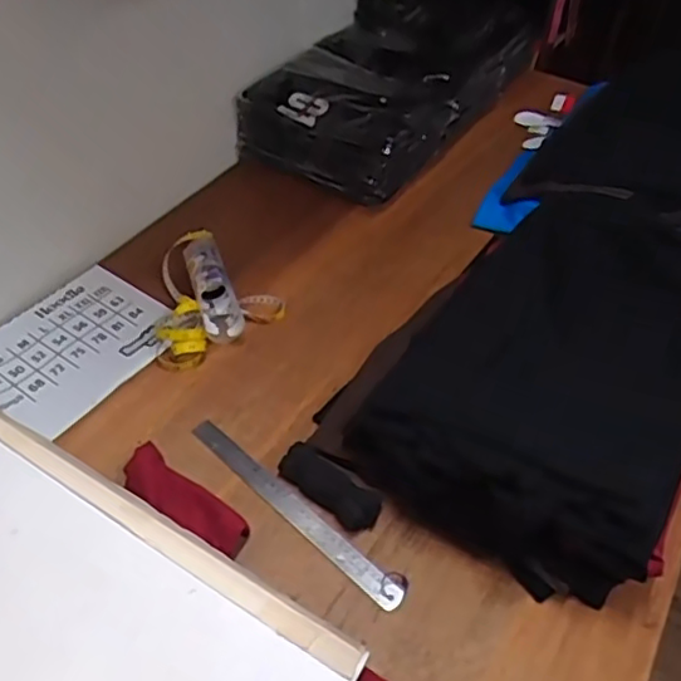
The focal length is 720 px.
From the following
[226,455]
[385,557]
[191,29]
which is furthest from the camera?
[191,29]

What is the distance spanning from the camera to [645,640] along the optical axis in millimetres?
747

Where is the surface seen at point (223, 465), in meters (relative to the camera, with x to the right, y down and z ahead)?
(-0.141, 0.150, 0.860)

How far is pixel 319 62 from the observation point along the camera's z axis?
131.0cm

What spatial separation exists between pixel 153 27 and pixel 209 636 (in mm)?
971

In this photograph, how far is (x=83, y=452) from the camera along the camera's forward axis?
34.58 inches

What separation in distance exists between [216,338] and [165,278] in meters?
0.156

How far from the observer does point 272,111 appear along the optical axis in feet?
3.947

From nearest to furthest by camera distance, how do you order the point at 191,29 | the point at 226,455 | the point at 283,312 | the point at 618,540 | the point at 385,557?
the point at 618,540
the point at 385,557
the point at 226,455
the point at 283,312
the point at 191,29

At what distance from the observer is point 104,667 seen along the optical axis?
1.750 feet

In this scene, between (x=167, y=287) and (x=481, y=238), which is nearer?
(x=167, y=287)

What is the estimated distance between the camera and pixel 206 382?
3.089ft

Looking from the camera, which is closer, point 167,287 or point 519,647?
point 519,647

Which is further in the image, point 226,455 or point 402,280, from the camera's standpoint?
point 402,280

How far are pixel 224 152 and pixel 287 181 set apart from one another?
4.92 inches

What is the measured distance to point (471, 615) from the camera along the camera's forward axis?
75.5cm

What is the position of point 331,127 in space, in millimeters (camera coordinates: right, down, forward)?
(-15, -347, 1164)

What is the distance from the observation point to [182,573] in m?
0.591

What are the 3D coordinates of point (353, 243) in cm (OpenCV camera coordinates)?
(2.2, -16.2, 119.2)

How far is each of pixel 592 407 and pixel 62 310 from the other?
802mm

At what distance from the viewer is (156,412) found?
910 mm

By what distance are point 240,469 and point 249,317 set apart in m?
0.249

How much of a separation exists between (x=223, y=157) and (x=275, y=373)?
50.2 cm
